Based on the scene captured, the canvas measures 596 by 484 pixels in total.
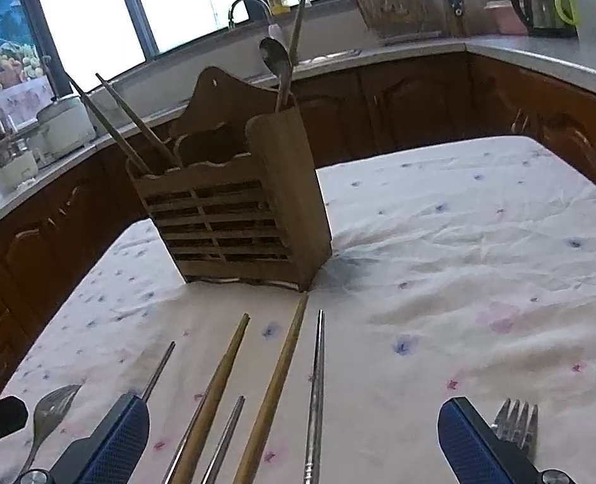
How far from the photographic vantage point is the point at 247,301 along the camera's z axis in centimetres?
28.8

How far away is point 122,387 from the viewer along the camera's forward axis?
23.9 cm

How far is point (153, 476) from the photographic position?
0.556ft

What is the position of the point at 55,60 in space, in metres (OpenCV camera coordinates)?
(-1.313, -1.056, 1.676)

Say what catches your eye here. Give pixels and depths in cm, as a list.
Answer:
- ladle (277, 60): 24.0 cm
- spoon (50, 414): 23.2 cm

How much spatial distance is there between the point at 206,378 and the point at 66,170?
1.244m

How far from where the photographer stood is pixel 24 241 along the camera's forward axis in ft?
3.261

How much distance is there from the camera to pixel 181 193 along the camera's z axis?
0.934 feet

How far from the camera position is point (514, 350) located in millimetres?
176

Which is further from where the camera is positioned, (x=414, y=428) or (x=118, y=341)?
(x=118, y=341)

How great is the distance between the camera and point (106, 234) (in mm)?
1364

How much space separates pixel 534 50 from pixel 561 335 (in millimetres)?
624

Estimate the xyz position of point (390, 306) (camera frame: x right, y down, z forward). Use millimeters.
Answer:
(58, 40, 237)

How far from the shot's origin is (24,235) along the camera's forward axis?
39.16 inches

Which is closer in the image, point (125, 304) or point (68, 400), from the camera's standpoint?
point (68, 400)

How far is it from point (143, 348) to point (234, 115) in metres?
0.193

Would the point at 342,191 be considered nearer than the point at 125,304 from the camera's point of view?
No

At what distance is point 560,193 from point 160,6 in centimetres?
190.5
